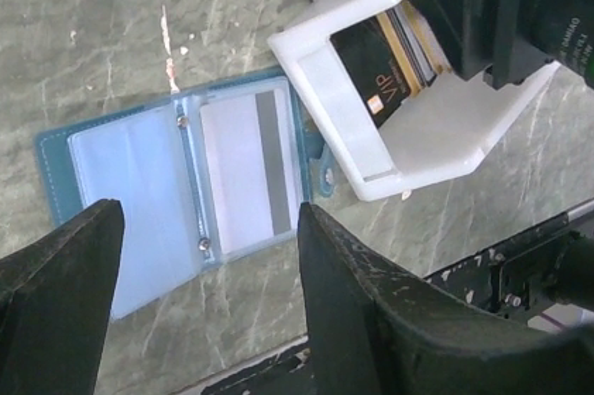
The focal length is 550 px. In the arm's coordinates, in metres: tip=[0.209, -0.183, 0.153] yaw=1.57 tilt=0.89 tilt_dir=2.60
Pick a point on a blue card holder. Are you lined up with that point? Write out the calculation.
Blue card holder: at (206, 168)
Going straight down, the gripper lands at: (93, 157)
Offset right in the picture: about 0.065 m
Offset up in the picture: about -0.013 m
Picture right, in the arm's axes = (cos(yaw), sin(yaw)) = (cos(1.57), sin(1.57)) = (0.001, 1.000)
Picture up, in the arm's axes = (-sin(yaw), cos(yaw)) = (-1.000, 0.001)
Move = offset right * picture right + offset up * picture up = 0.065 * (0.001, 1.000) + (-0.013) * (-1.000, 0.001) = (0.013, 0.065) m
Target = tip + move = (0.209, -0.183) + (0.013, 0.065) = (0.222, -0.118) m
Length of the move = sqrt(0.013^2 + 0.065^2) = 0.066 m
Lined up (within 0.02 m)? 0.066 >= 0.02, so no
